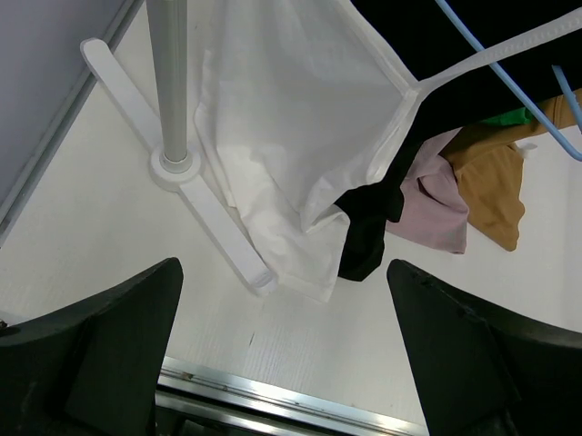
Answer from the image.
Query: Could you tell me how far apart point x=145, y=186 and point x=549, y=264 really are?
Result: 590 millimetres
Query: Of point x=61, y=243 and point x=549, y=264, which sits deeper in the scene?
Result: Point x=549, y=264
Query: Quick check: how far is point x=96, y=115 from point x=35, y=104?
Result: 64 millimetres
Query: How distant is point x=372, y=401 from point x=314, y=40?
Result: 392 millimetres
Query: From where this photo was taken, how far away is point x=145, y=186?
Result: 421 millimetres
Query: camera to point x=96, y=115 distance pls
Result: 428 millimetres
